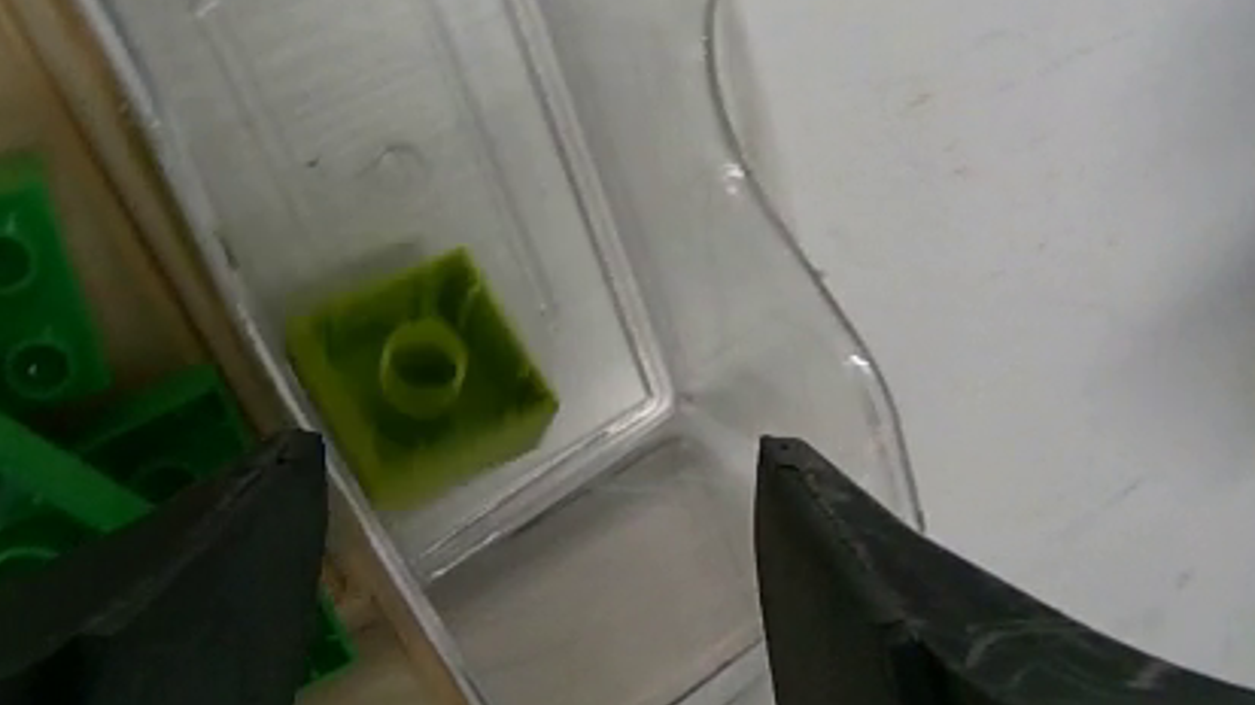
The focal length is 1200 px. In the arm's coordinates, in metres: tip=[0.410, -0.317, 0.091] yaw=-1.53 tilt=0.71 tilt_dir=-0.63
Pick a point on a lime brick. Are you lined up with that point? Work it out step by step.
Lime brick: pixel (426, 378)
Spot straight below the gripper: (396, 334)
Error right in the image ≈ 0.004 m
Error up in the image ≈ -0.007 m
Image right, in the arm's axes = (cos(yaw), sin(yaw)) = (cos(-1.53), sin(-1.53)) = (0.041, -0.999)
Image up, in the arm's axes = (-sin(yaw), cos(yaw)) = (0.999, 0.041)
Move = error right * image right + error up * image up = 0.004 * (0.041, -0.999) + (-0.007) * (0.999, 0.041) = (-0.007, -0.004) m
Goal = tip + move = (0.410, -0.317) + (-0.007, -0.004) = (0.403, -0.321) m
Distance to move = sqrt((-0.007)^2 + (-0.004)^2) = 0.008 m
Lined up (within 0.02 m)? 0.008 < 0.02, so yes
